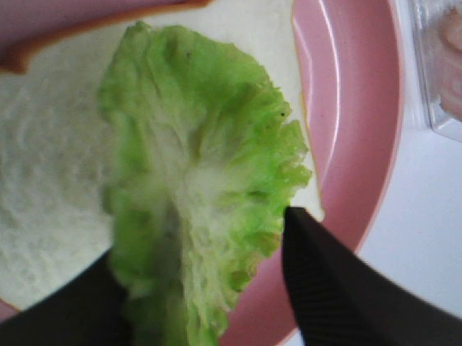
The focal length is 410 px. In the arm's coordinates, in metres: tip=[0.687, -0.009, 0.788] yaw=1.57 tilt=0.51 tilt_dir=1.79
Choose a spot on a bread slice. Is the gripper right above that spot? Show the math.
Bread slice: at (35, 142)
Where the gripper would land: (175, 195)
Offset right in the image ~ -0.045 m
Offset up in the image ~ 0.027 m
Image right, in the arm's axes = (cos(yaw), sin(yaw)) = (cos(1.57), sin(1.57)) = (0.001, 1.000)
Image up, in the arm's axes = (-sin(yaw), cos(yaw)) = (-1.000, 0.001)
Move = offset right * image right + offset up * image up = -0.045 * (0.001, 1.000) + 0.027 * (-1.000, 0.001) = (-0.027, -0.045) m
New position = tip + move = (0.687, -0.009) + (-0.027, -0.045) = (0.660, -0.054) m
Distance to move = sqrt((-0.027)**2 + (-0.045)**2) = 0.052 m
Lined up (within 0.02 m)? 0.052 >= 0.02, so no
